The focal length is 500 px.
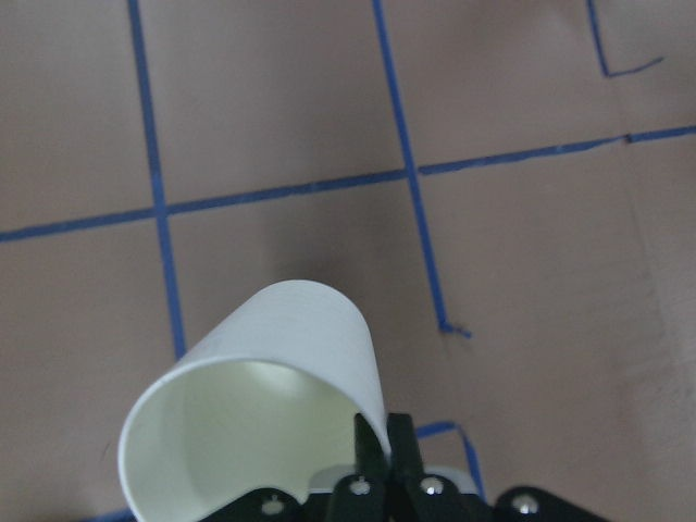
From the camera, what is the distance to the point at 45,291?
426 mm

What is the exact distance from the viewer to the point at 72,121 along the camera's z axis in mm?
454

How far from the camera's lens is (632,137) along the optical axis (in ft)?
1.833

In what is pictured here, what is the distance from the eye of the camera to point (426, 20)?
21.06 inches

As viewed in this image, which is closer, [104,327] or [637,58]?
[104,327]

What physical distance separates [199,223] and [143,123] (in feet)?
0.353

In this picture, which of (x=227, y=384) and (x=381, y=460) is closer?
(x=381, y=460)

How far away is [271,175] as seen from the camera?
478 mm

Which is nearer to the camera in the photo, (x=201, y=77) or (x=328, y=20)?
(x=201, y=77)

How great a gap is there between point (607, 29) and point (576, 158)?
0.544 feet

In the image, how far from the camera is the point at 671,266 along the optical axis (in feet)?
1.767

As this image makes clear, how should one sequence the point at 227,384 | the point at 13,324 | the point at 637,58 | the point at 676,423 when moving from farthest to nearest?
the point at 637,58
the point at 676,423
the point at 13,324
the point at 227,384

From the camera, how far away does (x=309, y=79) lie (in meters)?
0.501

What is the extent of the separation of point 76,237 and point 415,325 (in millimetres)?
313

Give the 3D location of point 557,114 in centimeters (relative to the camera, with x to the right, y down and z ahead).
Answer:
(22.3, -16.1, 54.6)

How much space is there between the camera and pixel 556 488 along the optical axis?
0.475 m

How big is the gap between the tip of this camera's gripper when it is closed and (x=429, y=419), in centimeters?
32.3

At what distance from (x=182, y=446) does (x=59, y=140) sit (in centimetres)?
39.0

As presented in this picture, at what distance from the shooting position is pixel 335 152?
1.619 feet

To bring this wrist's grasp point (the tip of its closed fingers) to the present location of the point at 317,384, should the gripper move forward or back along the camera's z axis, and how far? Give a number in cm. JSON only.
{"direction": "forward", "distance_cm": 4.9}

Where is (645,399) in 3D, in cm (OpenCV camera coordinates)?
(29.7, 13.8, 50.7)

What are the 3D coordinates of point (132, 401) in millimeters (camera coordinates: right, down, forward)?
(-184, 117, 424)

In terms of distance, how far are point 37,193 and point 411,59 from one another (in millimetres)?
379

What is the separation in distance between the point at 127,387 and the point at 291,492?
307 millimetres

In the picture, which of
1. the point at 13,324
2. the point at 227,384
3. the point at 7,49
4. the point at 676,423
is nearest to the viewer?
the point at 227,384

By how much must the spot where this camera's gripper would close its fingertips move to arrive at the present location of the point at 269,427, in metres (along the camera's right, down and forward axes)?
(-0.043, 0.005, 0.032)

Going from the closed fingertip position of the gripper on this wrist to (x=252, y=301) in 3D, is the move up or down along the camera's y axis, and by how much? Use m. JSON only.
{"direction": "up", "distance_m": 0.043}
